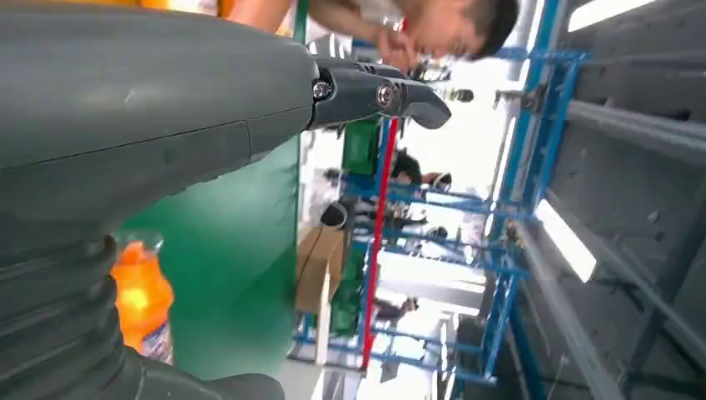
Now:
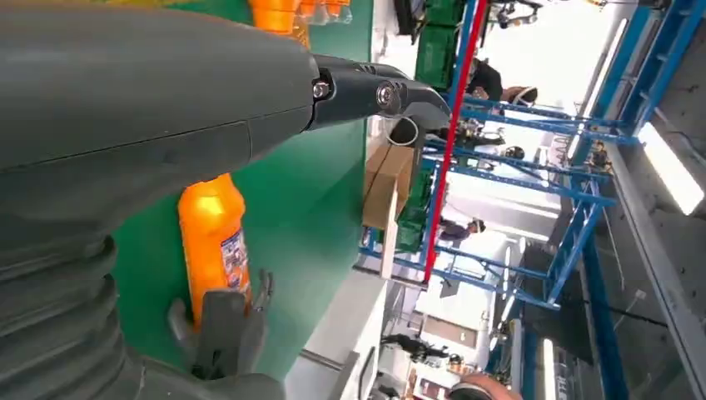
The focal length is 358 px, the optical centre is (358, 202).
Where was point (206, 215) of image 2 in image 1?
[131, 306]
